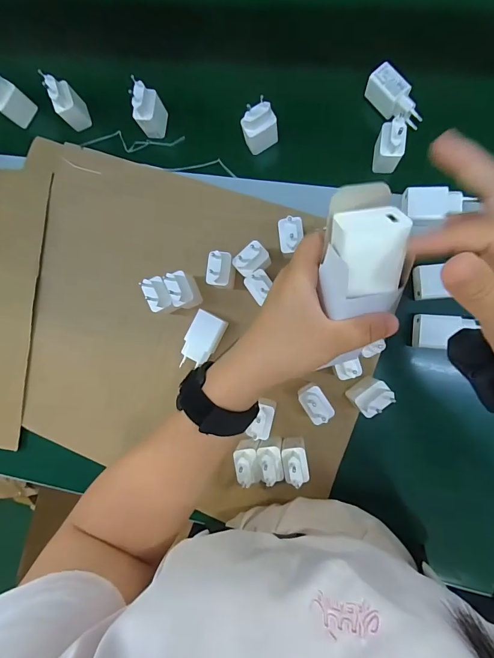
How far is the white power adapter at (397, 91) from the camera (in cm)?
43.0
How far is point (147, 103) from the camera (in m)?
0.449
